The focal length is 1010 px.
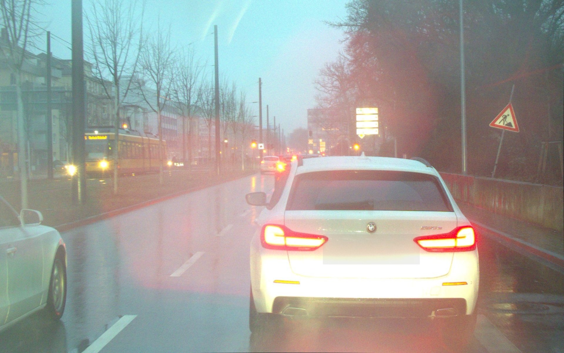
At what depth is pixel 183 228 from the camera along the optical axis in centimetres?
716

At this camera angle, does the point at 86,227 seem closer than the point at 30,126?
Yes

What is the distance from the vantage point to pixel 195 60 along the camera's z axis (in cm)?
1706

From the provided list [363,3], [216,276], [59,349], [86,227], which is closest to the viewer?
[216,276]

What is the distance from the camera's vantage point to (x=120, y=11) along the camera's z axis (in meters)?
16.8

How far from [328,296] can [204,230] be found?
992mm

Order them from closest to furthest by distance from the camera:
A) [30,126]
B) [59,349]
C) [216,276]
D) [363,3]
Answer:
1. [216,276]
2. [59,349]
3. [363,3]
4. [30,126]

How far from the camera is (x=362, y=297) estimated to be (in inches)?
276

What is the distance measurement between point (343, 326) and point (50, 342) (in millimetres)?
2461

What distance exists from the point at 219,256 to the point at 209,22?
10.2 meters

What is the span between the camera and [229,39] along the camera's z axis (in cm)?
1690

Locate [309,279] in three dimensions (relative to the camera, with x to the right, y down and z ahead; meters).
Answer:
(0.21, 0.74, 7.10)

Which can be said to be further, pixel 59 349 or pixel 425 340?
pixel 59 349

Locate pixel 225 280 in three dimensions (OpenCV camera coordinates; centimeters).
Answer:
(-39, 75, 714)

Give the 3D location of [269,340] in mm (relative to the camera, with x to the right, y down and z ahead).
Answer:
(-78, 1169, 7089)

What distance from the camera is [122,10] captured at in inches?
661

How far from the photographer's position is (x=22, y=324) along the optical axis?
7.70 m

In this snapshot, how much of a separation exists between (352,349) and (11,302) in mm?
2459

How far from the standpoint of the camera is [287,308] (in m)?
7.07

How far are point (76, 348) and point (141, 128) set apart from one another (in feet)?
31.3

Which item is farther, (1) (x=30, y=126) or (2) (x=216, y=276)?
(1) (x=30, y=126)

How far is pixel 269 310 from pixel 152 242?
956mm

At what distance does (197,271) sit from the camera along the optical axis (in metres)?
7.06
